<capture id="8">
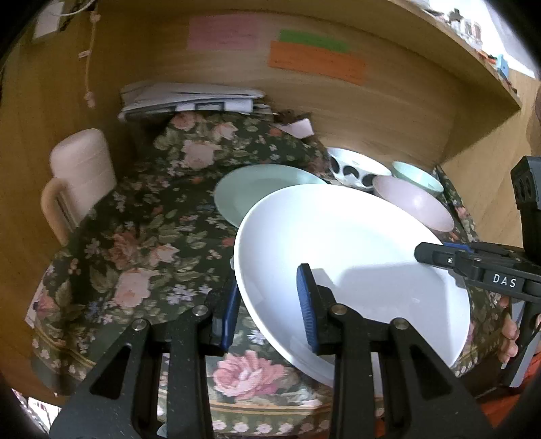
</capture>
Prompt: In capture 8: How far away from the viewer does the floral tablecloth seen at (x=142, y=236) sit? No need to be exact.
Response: 23 cm

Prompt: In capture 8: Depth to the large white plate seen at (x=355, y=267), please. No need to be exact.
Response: 15 cm

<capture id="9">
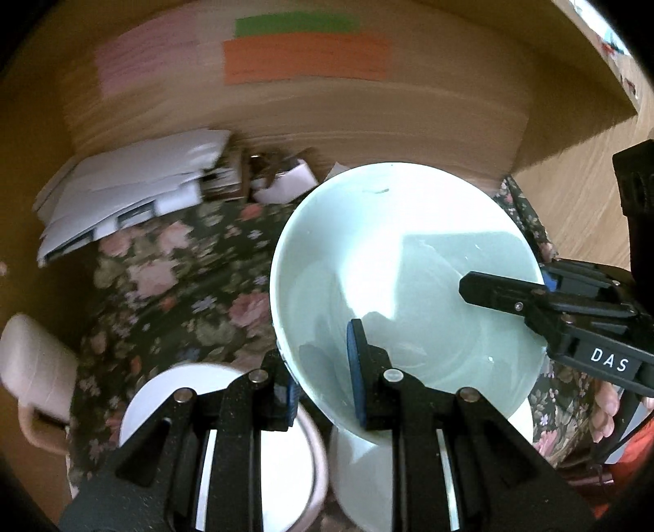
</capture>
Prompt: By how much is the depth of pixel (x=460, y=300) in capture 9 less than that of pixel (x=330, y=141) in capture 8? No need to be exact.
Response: 31 cm

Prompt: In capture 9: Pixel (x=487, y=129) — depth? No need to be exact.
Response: 33 cm

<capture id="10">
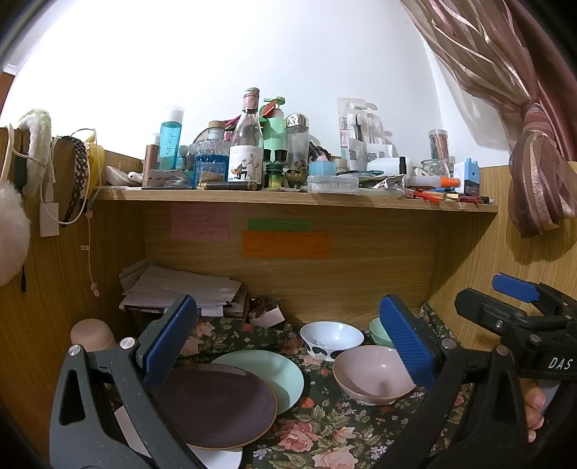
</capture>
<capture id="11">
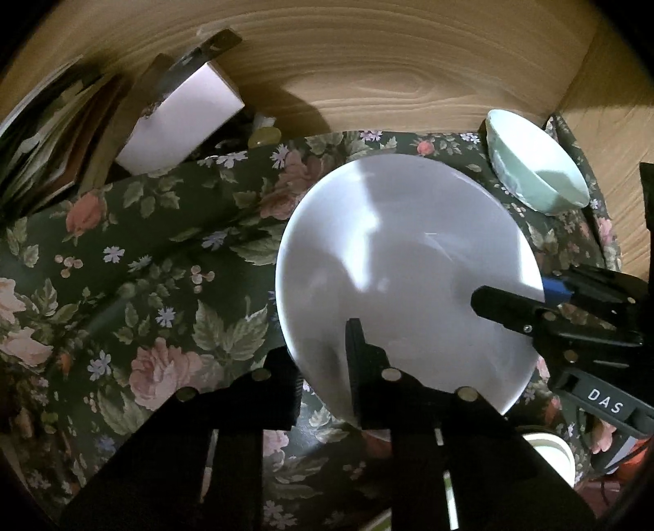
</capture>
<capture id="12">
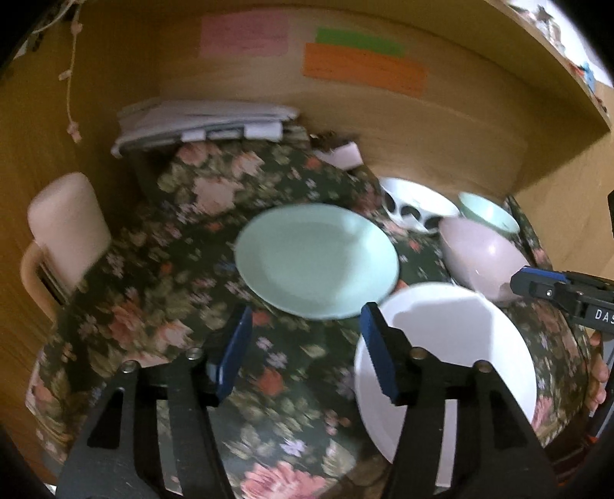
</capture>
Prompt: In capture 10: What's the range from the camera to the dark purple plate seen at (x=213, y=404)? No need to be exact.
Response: 27 cm

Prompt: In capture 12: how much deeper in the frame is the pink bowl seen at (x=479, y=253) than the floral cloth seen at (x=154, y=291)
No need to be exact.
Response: 7 cm

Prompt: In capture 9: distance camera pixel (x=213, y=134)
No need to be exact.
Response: 24 cm

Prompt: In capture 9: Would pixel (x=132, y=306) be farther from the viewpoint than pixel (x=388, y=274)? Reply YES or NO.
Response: YES

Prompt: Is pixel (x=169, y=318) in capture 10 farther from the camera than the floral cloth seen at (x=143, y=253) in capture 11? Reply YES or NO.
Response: NO

